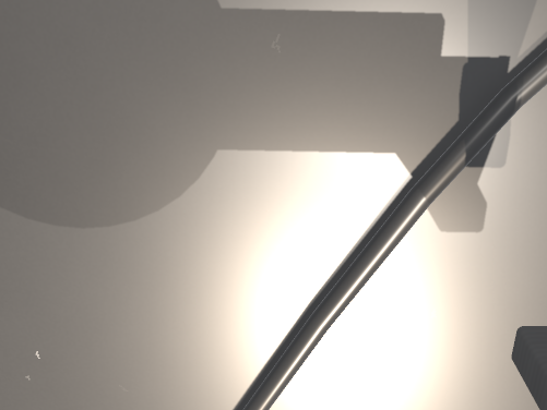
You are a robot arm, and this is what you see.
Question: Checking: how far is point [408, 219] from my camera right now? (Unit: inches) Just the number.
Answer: 5.3

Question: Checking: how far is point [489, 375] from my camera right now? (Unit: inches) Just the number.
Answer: 6.2

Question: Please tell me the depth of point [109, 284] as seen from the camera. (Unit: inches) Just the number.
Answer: 5.8

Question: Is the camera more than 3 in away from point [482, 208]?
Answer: yes

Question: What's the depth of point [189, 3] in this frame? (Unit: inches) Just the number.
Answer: 4.9

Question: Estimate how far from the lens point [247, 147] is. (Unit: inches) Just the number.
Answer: 5.3

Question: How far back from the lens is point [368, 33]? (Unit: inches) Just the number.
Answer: 5.0

